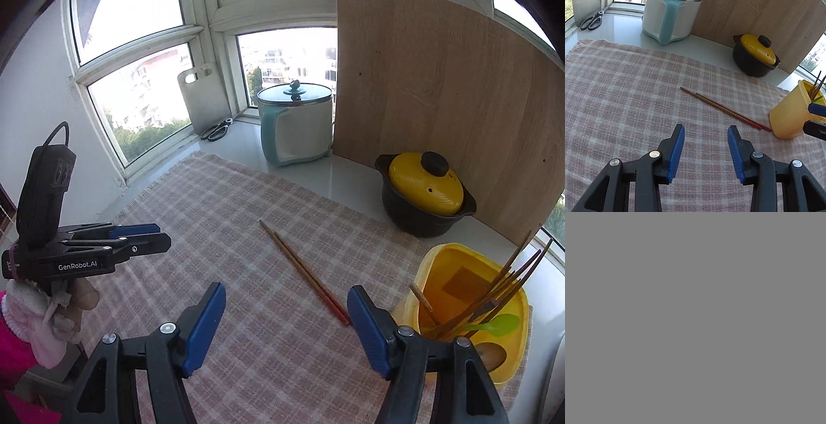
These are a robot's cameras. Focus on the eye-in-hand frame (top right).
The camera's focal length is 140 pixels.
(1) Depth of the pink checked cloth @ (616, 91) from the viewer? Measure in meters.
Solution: Around 0.248 meters
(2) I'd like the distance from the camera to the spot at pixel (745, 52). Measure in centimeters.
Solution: Around 36.0 centimeters
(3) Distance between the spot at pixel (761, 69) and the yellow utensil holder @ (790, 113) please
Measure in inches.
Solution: Around 6.9 inches
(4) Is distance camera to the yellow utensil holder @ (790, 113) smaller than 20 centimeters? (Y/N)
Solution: N
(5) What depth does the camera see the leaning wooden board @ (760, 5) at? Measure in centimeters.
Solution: Around 33.2 centimeters
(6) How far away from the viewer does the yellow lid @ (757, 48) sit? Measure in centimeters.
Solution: Around 35.2 centimeters
